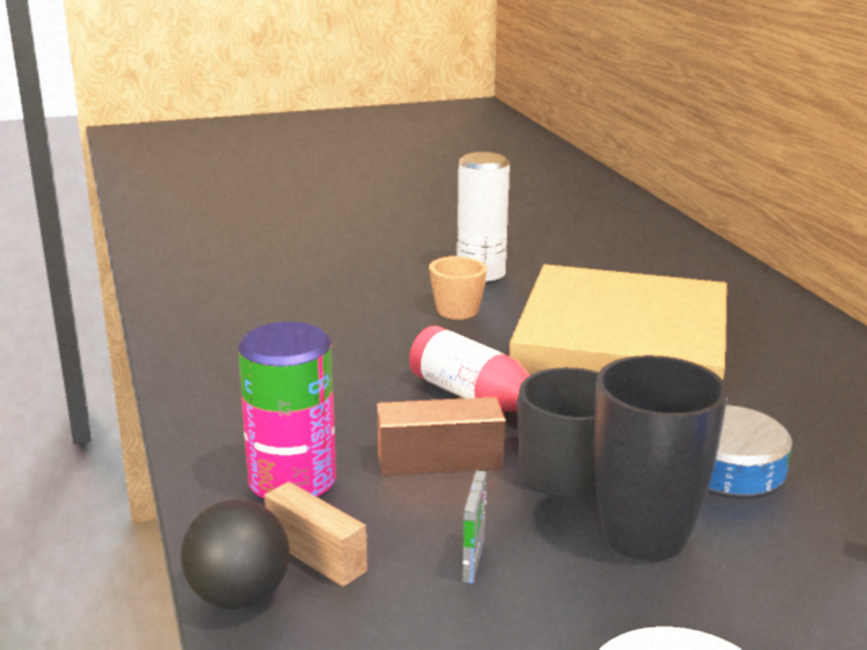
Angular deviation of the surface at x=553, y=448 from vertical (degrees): 2
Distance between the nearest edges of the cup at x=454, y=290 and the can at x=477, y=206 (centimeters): 4.2
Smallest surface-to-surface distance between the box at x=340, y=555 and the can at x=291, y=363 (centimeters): 2.4
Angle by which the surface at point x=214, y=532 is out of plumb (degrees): 56
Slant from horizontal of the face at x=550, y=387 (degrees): 89
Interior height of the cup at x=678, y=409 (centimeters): 12.0
